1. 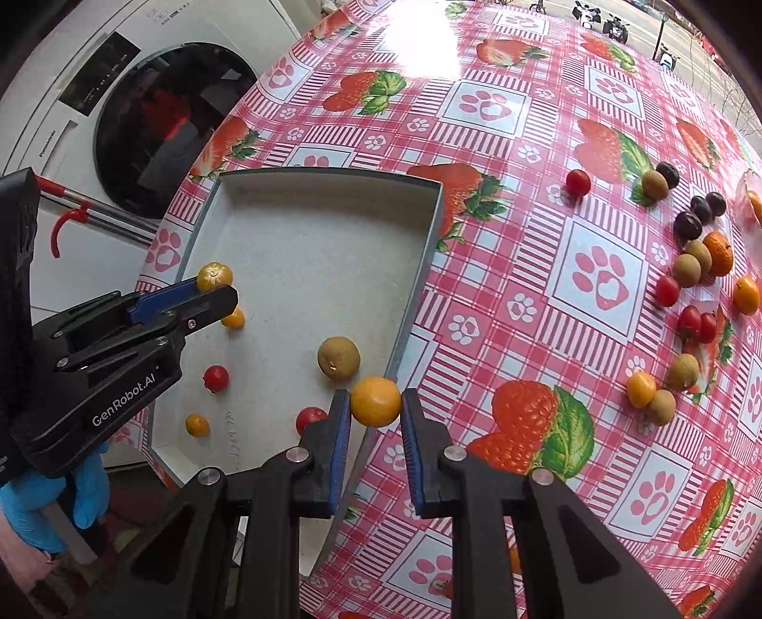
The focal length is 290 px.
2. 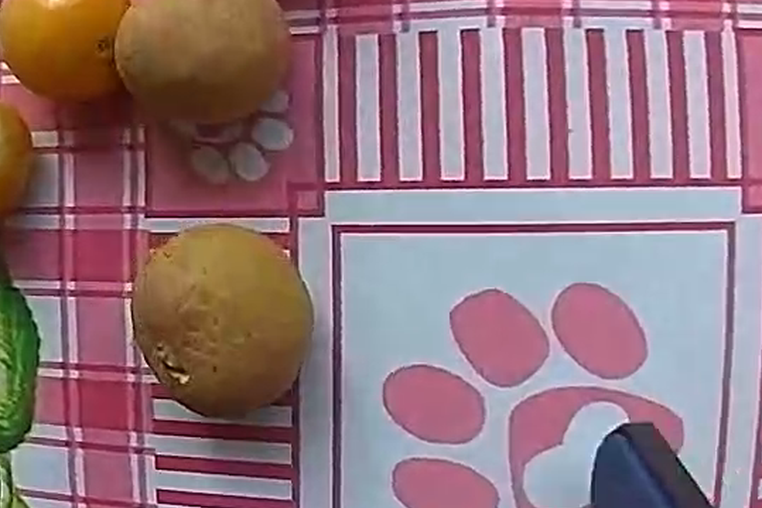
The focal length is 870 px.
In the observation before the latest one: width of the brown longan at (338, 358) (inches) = 1.1
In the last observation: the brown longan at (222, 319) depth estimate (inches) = 4.6
